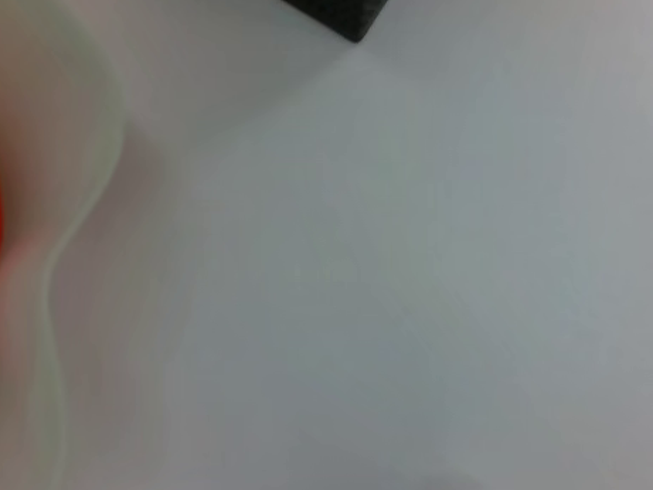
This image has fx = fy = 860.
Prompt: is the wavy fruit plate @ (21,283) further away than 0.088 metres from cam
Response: yes

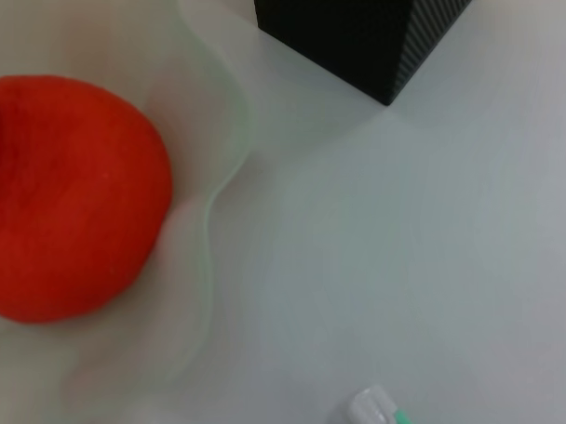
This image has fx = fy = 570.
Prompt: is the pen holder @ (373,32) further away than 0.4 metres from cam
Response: no

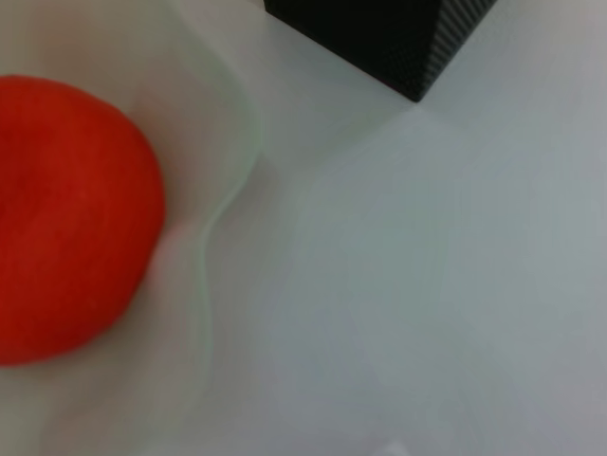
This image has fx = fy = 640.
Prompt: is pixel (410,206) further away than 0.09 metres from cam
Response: yes

